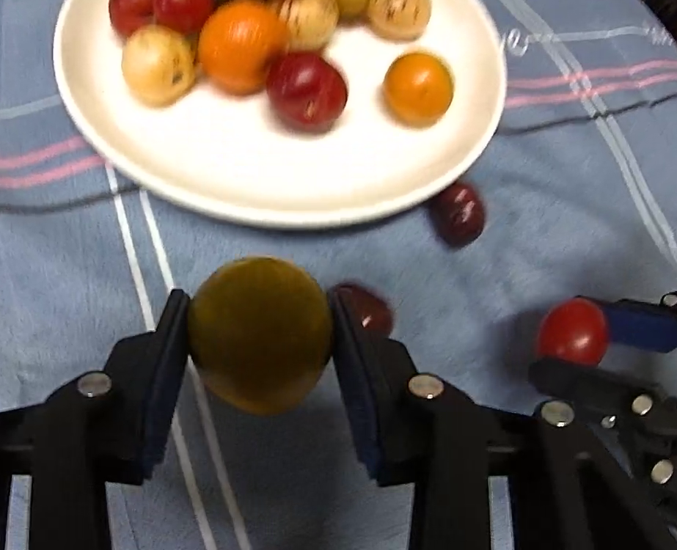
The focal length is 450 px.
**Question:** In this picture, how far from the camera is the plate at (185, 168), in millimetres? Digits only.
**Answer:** 193

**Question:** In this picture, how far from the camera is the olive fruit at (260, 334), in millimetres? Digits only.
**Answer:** 101

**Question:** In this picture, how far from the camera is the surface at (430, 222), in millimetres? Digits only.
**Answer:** 222

